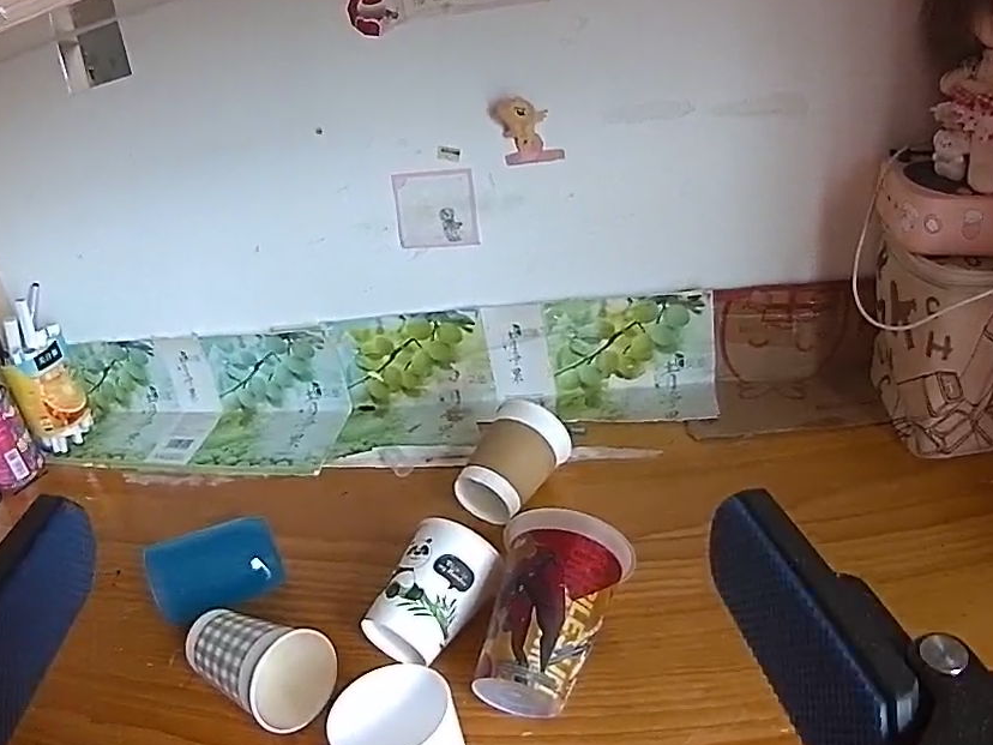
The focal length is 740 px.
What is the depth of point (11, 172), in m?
0.731
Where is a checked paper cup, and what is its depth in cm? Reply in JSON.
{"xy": [259, 670], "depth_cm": 38.6}
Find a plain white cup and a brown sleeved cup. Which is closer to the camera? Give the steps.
Plain white cup: at (398, 742), depth ~ 31.4 cm
Brown sleeved cup: at (511, 458), depth ~ 54.6 cm
Compare the depths: 31.4 < 54.6
Answer: plain white cup
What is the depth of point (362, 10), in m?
0.582
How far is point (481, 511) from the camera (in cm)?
55.9
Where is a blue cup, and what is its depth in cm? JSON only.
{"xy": [215, 566], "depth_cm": 50.2}
